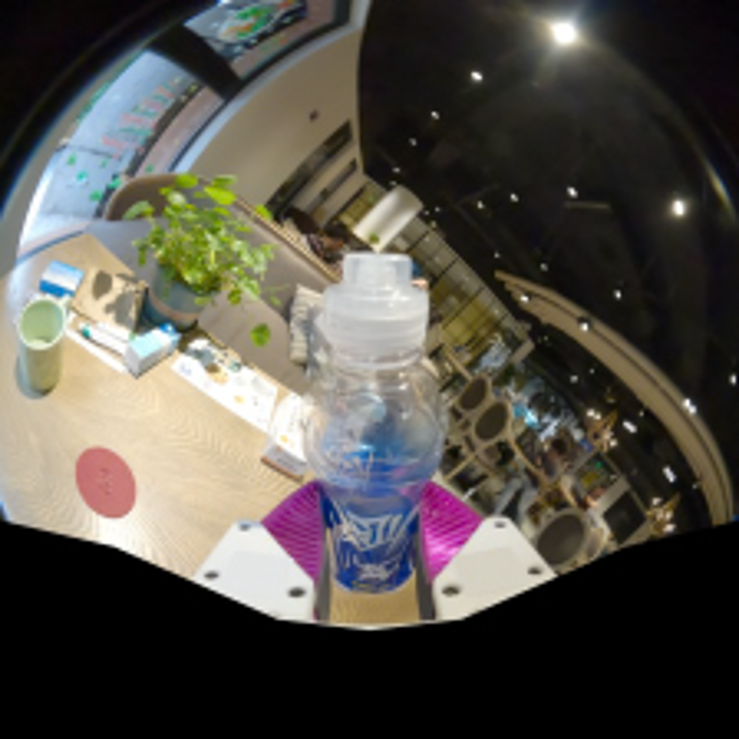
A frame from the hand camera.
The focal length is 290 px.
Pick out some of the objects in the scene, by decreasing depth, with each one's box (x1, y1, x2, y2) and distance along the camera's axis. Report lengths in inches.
1. white lamp shade: [353, 185, 422, 251]; 185.2 in
2. round chair: [449, 399, 511, 478]; 102.6 in
3. round chair: [531, 508, 597, 571]; 54.6 in
4. green potted plant: [122, 172, 274, 330]; 15.0 in
5. blue and white box: [125, 323, 181, 376]; 13.3 in

